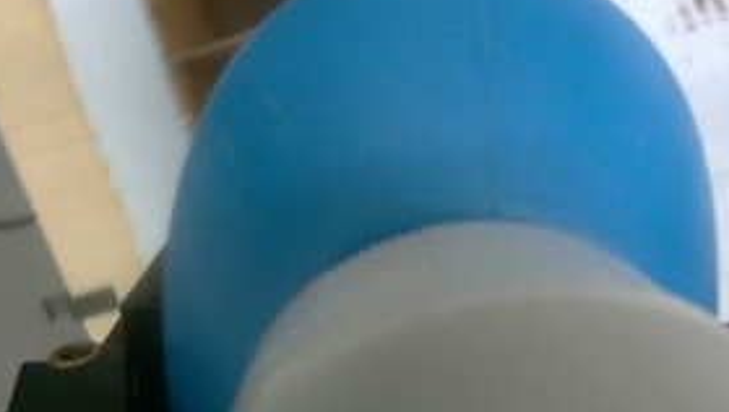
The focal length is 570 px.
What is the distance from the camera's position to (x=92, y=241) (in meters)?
0.453

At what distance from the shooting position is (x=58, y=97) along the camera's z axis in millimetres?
425

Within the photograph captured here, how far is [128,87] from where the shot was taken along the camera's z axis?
16.39 inches

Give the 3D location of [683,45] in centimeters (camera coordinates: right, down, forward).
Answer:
(21.9, -11.0, 40.7)

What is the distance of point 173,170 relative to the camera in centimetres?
43.0

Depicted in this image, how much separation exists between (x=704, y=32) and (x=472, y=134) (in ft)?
1.304

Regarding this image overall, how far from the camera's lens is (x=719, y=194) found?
0.428m

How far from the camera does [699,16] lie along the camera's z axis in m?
0.403

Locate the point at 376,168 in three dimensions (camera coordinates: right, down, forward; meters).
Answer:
(0.002, -0.006, 0.087)

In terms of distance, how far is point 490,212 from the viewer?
0.086 metres

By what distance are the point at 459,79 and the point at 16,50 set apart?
0.438 m

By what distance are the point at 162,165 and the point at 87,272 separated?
0.121m

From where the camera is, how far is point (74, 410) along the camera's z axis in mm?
76

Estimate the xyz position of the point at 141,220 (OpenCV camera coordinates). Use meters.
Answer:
(-0.177, 0.012, 0.439)

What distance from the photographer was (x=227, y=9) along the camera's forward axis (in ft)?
1.278

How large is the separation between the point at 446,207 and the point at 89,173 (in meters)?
0.424
